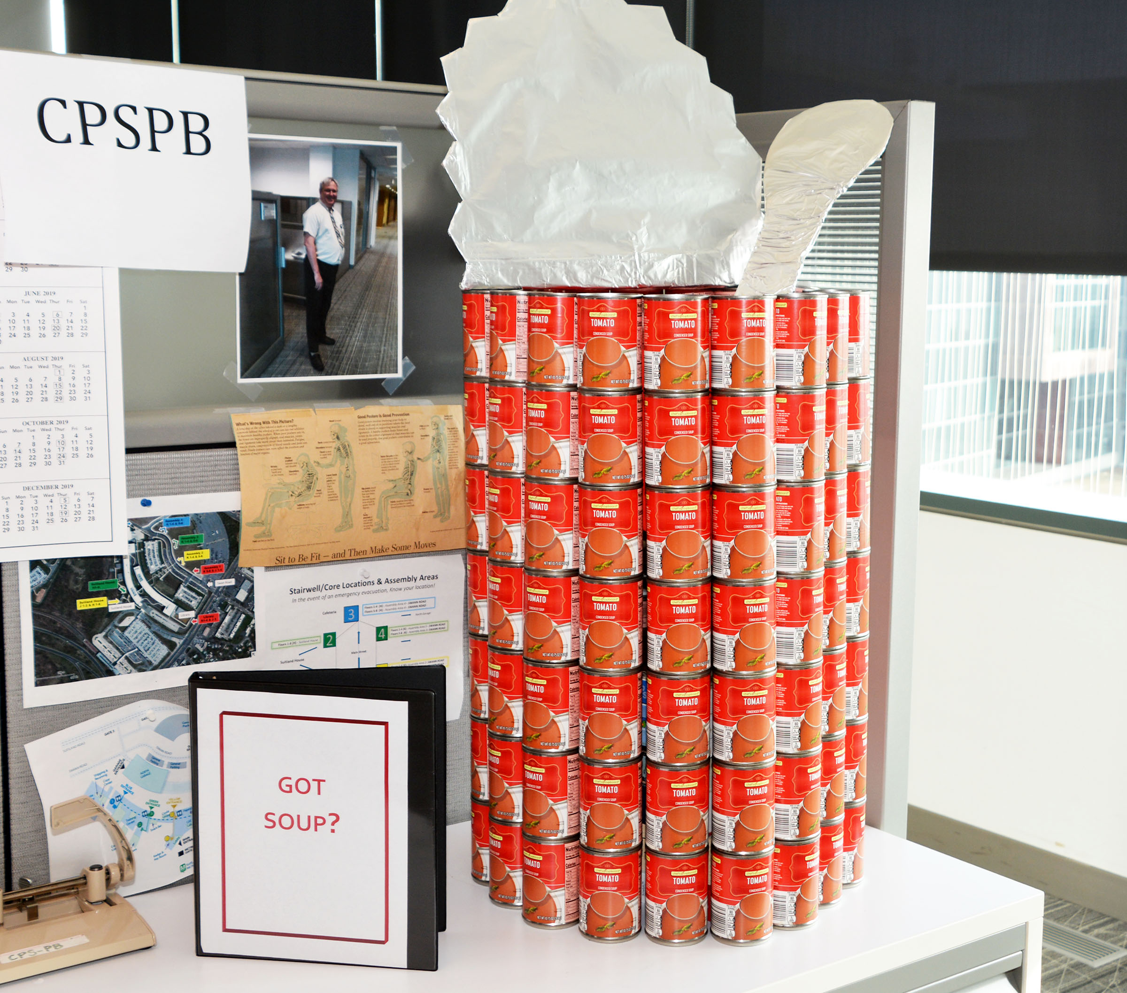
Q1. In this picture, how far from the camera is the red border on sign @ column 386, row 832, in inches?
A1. 72.1 inches

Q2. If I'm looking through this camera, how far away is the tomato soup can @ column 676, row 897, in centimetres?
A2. 185.0 centimetres

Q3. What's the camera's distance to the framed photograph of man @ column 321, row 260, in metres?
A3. 2.064 metres

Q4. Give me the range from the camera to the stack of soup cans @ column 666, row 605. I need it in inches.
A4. 71.5 inches

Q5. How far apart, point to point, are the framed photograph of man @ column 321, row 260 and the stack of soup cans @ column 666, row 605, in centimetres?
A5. 61.8 centimetres

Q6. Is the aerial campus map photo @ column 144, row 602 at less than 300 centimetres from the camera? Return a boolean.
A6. true

